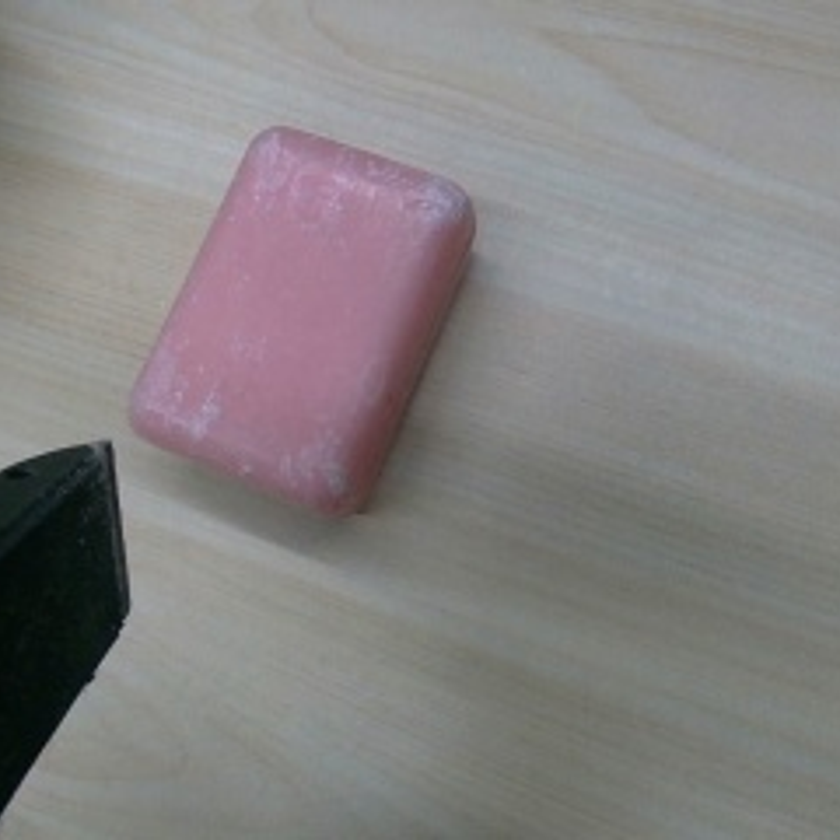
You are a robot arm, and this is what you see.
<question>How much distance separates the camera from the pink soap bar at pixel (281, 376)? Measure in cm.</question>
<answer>15.5</answer>
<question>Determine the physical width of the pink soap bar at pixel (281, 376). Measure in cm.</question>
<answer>5.2</answer>
